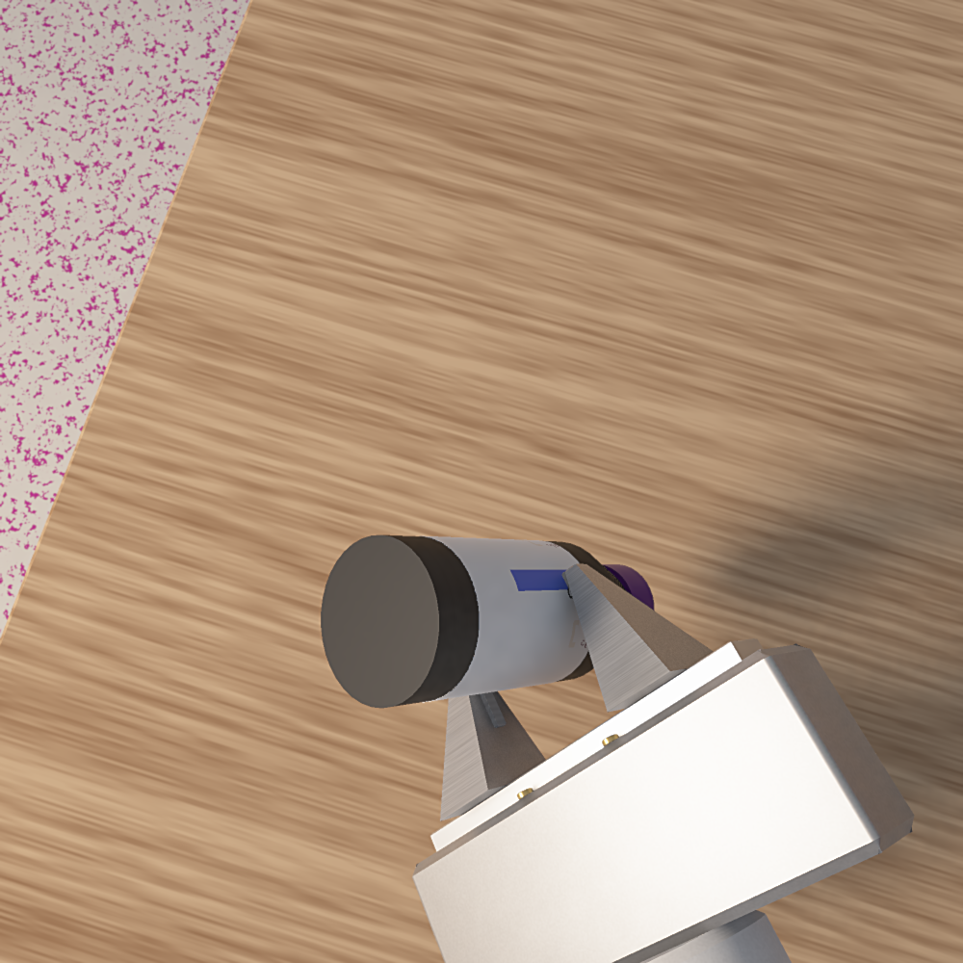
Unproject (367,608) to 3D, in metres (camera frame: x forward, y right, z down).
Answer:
(0.248, -0.030, 0.033)

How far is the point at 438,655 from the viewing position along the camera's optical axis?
233 millimetres

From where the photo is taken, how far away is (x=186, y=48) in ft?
4.312

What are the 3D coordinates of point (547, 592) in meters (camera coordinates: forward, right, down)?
(0.267, 0.019, 0.031)

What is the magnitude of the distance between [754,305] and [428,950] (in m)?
0.283

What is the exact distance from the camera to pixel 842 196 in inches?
15.92

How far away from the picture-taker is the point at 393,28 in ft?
1.365

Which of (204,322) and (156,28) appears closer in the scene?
(204,322)

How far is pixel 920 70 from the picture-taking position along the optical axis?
416 millimetres

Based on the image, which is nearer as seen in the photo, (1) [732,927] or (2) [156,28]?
(1) [732,927]

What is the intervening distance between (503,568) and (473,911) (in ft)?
0.335

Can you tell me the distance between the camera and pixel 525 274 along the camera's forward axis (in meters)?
0.396

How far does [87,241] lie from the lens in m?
1.261

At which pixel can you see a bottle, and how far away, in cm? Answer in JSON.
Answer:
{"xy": [456, 616], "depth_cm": 23.7}

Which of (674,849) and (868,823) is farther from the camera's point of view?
(674,849)

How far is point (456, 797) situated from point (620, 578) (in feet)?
0.294

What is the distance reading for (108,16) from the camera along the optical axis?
4.336 feet

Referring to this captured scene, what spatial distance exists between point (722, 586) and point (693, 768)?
150 millimetres
